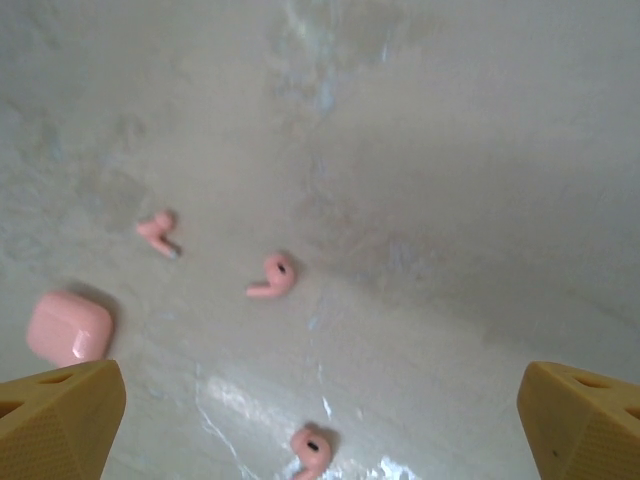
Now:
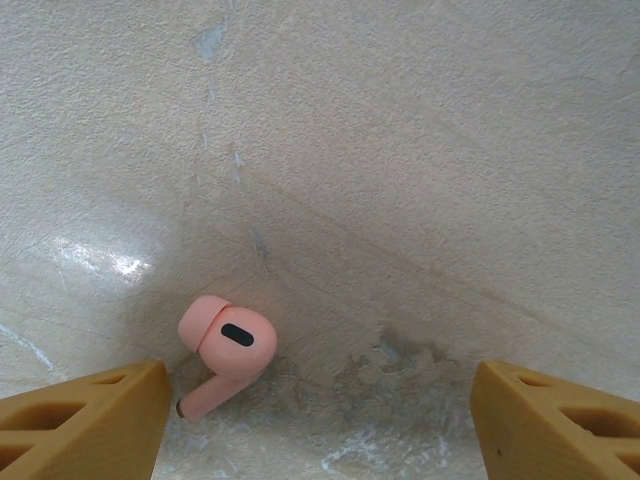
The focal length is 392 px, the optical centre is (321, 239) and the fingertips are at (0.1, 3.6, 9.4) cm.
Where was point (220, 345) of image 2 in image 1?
[306, 452]
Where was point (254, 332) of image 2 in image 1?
[319, 445]
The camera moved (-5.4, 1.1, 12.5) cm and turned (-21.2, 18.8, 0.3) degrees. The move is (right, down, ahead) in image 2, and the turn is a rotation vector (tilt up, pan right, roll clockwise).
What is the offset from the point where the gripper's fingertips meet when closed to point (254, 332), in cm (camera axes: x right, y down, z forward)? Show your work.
In image 1: (319, 445)
Lens distortion: small
Corrected for the turn = (319, 445) rotated by (21.2, -18.8, -0.3) degrees = (193, 289)
Disparity in x = 193 - 254 = -61 px
Pixels from centre = 193 - 321 = -128 px
Depth = (focal length · move right - pixels from centre · move ahead) / disparity = (392 · (-5.4) - (-128) · 12.5) / (-61) = (-2116.8 - (-1600)) / (-61) = -516.8 / (-61) = 8.5 cm
Right of the camera = (x - centre x) · depth / focal length = (254 - 321) · 8.5 / 392 = -1.5 cm
Down from the camera = (y - centre y) · depth / focal length = (332 - 239) · 8.5 / 392 = 2.0 cm
From the fingertips = (right, down, depth) - fingertips = (-1.5, 2.0, 8.5) - (0.1, 3.6, 9.4) = (-1.6, -1.6, -0.9) cm
If I closed now, would that point be between the fingertips? maybe
